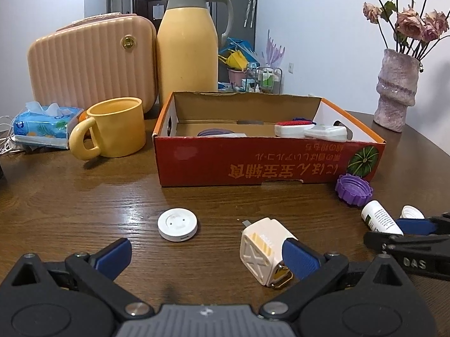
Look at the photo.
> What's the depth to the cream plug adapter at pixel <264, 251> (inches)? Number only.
6.7
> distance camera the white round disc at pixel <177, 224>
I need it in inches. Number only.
9.2
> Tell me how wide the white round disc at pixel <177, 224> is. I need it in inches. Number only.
1.6
